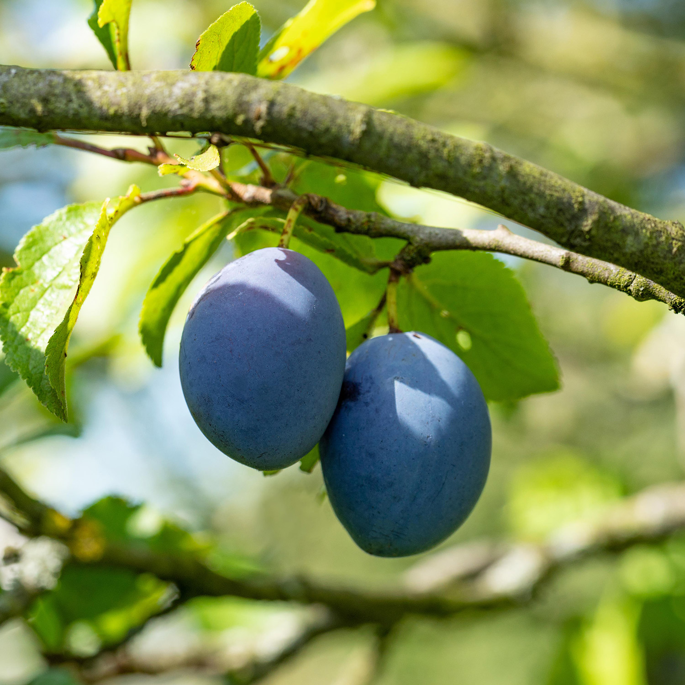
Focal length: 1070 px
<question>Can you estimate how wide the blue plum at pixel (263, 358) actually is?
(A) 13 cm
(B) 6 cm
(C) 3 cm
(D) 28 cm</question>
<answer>C</answer>
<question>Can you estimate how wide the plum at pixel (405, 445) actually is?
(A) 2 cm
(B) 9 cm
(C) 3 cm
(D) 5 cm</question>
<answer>C</answer>
